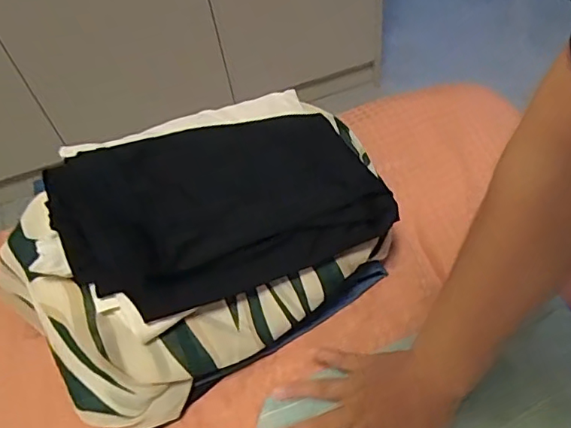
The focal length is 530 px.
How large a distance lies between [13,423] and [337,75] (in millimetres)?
1224

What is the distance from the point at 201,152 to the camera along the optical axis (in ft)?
1.612

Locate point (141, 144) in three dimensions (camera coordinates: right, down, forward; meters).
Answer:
(-0.123, -0.061, 0.487)

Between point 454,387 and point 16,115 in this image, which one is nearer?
point 454,387

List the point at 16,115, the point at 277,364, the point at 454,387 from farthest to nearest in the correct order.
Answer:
the point at 16,115, the point at 277,364, the point at 454,387

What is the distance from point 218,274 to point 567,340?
11.82 inches

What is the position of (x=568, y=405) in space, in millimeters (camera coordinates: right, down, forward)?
(229, 155, 397)

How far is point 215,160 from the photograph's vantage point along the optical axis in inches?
19.14

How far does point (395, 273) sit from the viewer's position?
1.780 ft

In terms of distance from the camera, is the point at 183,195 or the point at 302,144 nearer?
the point at 183,195

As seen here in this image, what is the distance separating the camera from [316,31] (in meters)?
1.281

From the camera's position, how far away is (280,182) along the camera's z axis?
0.468 metres

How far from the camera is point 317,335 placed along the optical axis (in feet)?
1.723

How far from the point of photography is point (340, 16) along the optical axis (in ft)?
4.202

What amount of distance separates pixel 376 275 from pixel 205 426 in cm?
21.4

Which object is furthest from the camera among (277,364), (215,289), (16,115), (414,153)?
(16,115)

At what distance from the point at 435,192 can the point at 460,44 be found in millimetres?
1408

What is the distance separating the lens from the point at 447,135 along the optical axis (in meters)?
0.653

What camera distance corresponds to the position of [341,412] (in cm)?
45.3

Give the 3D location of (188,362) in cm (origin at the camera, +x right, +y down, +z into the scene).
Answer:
(-8.0, 12.7, 46.5)

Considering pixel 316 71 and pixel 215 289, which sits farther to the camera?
pixel 316 71

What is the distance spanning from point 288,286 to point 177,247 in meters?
0.107

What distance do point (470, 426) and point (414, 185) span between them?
0.291 metres
